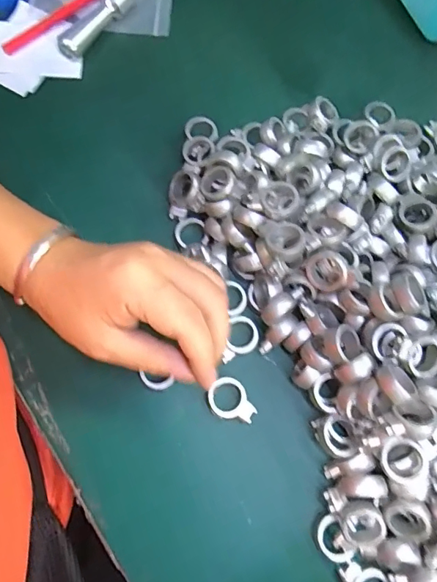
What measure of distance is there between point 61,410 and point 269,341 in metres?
0.154

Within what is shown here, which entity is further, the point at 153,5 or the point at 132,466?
the point at 153,5

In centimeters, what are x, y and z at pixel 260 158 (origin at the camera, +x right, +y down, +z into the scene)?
(3.2, -10.1, 33.0)

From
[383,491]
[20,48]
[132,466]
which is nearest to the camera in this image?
[383,491]

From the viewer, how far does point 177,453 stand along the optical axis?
32.0 cm

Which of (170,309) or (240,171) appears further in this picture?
(240,171)

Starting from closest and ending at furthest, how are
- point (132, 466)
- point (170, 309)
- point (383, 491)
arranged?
point (170, 309) → point (383, 491) → point (132, 466)

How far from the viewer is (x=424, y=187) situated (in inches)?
13.34

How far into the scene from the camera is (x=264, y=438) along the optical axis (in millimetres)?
320

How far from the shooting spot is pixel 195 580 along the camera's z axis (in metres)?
0.295

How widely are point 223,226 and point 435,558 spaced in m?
0.243

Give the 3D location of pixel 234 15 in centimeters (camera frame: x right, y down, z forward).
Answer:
(1.5, -26.2, 40.1)

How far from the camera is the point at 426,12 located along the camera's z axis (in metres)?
0.369

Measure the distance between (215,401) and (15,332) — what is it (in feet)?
0.490

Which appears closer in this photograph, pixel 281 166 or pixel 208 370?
pixel 208 370

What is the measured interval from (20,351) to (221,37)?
32.9cm

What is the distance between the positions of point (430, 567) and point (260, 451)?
0.117 meters

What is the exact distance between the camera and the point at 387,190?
12.83 inches

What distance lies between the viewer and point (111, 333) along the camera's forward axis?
0.771 ft

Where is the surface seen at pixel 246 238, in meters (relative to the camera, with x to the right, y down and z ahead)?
(0.020, -0.038, 0.313)

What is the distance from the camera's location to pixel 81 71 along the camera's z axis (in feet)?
1.214

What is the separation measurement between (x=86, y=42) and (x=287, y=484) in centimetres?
38.7

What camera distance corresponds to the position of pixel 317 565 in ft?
0.959
